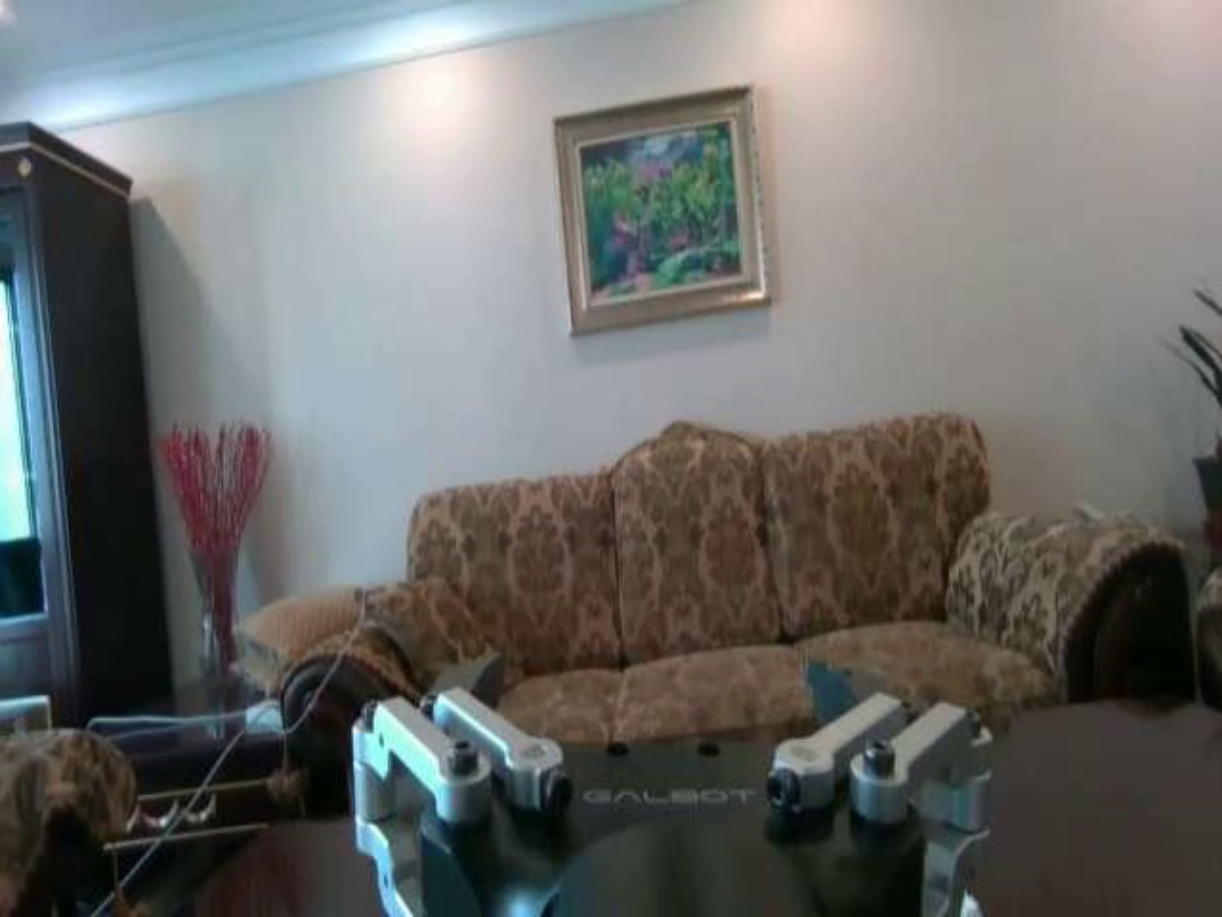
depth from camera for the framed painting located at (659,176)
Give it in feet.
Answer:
8.1 feet.
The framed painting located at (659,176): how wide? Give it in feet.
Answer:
2.6 feet.
